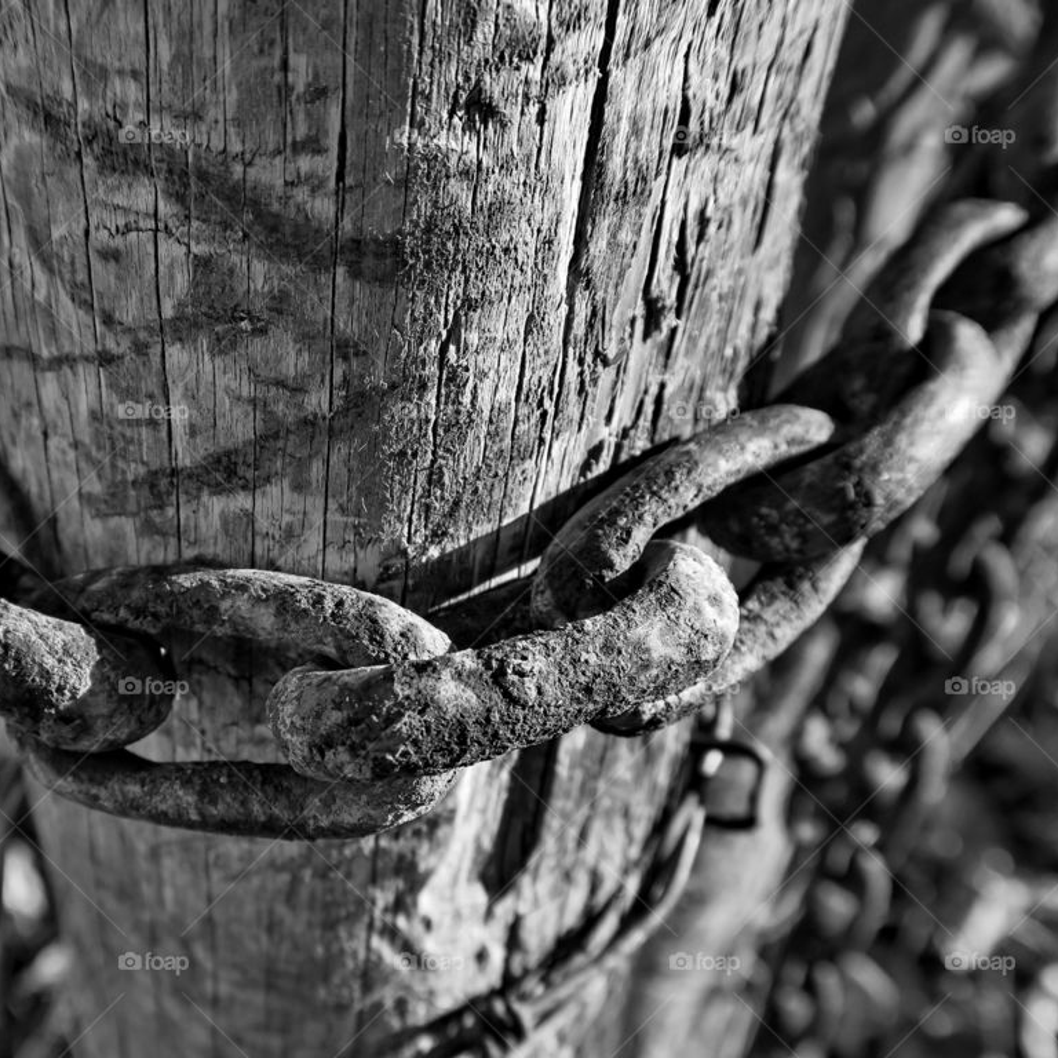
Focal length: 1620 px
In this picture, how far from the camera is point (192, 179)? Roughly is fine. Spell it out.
thirty-two centimetres

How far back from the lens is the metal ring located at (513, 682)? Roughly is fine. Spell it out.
thirty-two centimetres

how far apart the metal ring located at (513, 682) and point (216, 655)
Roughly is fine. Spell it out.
eight centimetres

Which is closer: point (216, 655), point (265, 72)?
point (265, 72)

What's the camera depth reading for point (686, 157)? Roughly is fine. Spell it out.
thirty-four centimetres

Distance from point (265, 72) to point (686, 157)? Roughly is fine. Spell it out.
nine centimetres

